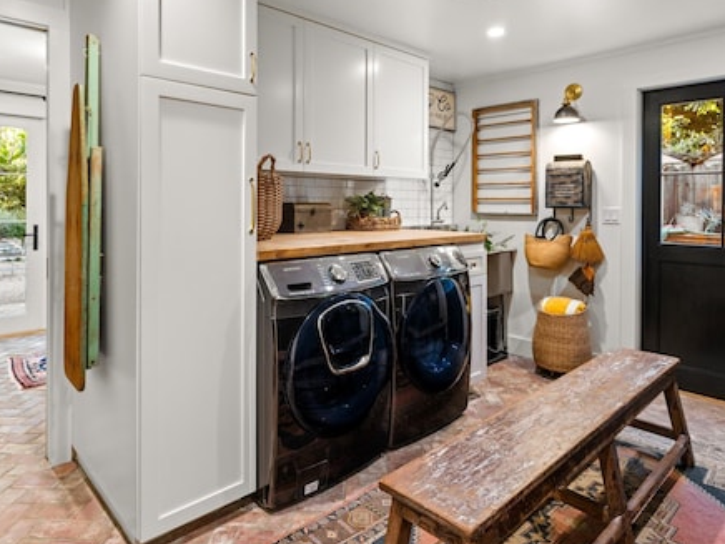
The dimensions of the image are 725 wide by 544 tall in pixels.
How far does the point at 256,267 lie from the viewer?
82.9 inches

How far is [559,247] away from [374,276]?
2.00 metres

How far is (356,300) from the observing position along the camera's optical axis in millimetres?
2299

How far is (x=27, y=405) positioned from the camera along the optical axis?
3205 mm

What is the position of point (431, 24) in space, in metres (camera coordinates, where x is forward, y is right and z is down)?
(3.07, 0.42, -1.50)

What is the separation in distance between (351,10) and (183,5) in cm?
129

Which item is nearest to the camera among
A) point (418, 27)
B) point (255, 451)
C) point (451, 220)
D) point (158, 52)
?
point (158, 52)

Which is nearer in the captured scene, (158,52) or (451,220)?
(158,52)

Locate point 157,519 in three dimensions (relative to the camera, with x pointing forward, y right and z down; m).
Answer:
(1.89, -0.74, 0.89)

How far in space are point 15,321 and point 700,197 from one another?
5.78m

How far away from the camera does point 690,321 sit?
3.50m

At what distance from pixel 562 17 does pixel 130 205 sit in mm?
2619

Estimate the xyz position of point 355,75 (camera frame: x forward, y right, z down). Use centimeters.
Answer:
(314, -5, -121)

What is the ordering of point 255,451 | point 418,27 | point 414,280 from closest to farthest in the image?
point 255,451
point 414,280
point 418,27

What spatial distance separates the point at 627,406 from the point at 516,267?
2.40 metres

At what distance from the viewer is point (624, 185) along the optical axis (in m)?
3.64

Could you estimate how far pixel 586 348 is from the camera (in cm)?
370

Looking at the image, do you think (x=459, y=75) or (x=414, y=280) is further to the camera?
(x=459, y=75)

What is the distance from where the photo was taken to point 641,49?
11.5 feet

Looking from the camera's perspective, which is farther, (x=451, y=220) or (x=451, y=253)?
(x=451, y=220)

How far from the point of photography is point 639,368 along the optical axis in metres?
2.38

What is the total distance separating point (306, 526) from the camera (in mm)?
2045

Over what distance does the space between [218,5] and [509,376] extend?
3048mm
